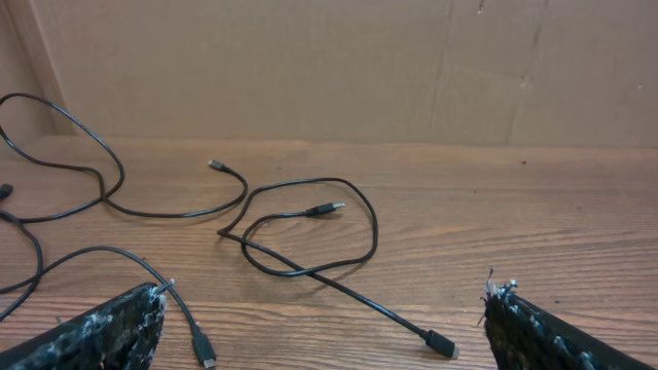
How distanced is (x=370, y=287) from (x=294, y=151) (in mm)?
322

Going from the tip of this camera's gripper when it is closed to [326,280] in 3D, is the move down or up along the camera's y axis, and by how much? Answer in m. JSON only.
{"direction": "down", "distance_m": 0.052}

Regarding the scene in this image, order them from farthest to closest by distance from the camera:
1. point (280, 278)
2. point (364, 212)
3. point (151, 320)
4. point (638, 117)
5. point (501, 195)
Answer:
point (638, 117)
point (501, 195)
point (364, 212)
point (280, 278)
point (151, 320)

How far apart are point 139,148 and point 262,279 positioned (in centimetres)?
41.0

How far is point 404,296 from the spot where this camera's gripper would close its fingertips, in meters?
0.235

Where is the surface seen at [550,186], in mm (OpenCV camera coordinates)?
(323, 1, 487)

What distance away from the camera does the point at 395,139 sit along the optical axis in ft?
2.042

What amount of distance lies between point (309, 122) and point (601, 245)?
1.498 ft

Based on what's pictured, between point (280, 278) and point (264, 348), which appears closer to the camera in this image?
point (264, 348)

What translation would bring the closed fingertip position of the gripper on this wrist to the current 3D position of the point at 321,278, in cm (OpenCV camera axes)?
(-0.7, 5.0, 20.9)

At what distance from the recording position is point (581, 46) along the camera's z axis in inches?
21.14

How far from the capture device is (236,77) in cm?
57.7

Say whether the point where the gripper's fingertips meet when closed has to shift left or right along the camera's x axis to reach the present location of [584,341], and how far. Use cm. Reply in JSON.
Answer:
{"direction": "right", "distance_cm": 5.0}

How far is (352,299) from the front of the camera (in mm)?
305

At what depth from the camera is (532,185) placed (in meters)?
0.489

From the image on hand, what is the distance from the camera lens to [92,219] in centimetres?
40.6

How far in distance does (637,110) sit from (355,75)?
1.650 ft

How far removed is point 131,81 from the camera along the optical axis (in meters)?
0.585

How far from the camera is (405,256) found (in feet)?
1.167

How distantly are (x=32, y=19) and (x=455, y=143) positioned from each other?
29.52 inches

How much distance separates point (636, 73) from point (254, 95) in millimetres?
649

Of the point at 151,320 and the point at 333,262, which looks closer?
the point at 151,320

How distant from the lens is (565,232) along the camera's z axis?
39.2cm

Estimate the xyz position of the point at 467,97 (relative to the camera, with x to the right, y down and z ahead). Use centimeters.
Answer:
(23.9, -15.4, 58.1)

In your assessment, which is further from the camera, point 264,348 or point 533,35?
point 533,35

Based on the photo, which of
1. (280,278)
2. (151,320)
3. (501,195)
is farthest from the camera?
(501,195)

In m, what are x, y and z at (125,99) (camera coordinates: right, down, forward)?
(-0.370, -0.156, 0.600)
